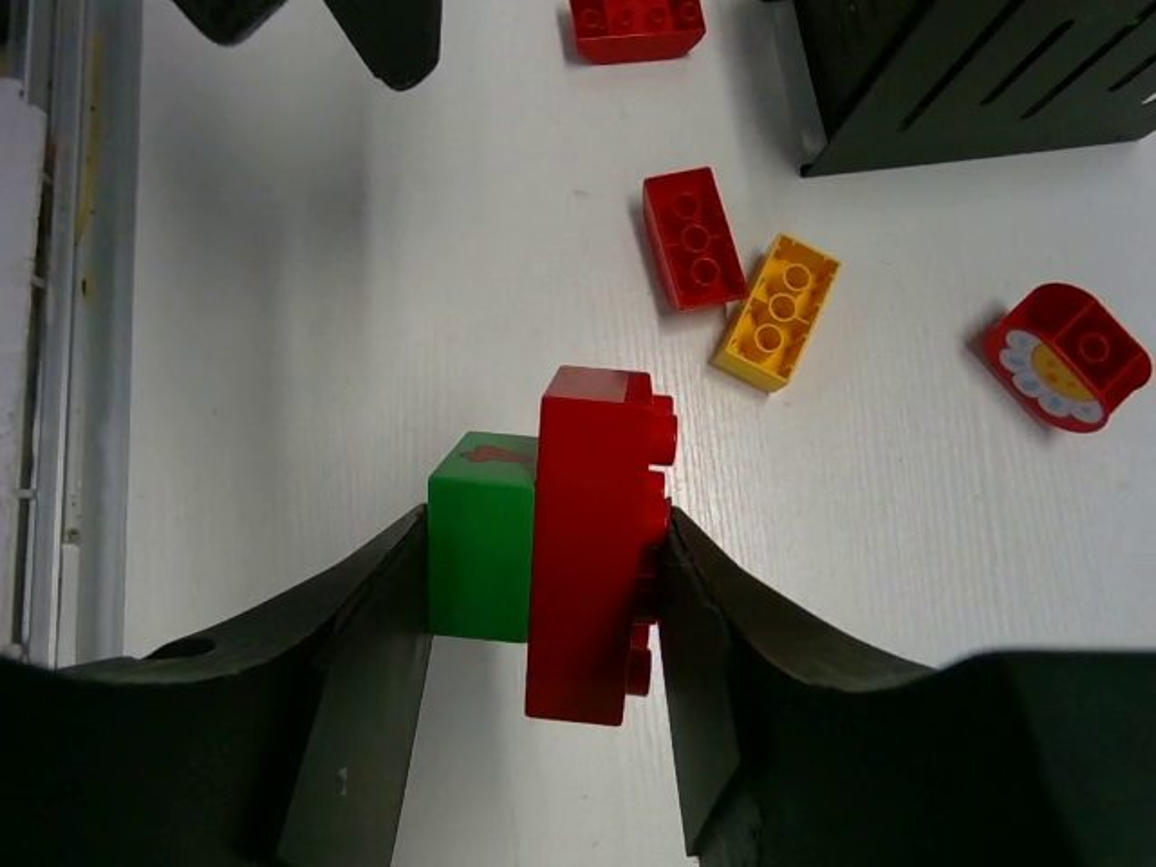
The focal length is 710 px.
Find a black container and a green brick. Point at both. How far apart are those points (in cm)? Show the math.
Black container: at (922, 82), depth: about 28.1 cm
Green brick: at (483, 486), depth: about 12.4 cm
Gap in the image plane: about 21.7 cm
Depth gap = 28.1 - 12.4 = 15.7 cm
Straight-line distance = sqrt(gap in the image plane^2 + depth gap^2) = sqrt(21.7^2 + 15.7^2) = 26.8 cm
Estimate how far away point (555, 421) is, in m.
0.120
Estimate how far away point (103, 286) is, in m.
0.329
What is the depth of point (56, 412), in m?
0.315
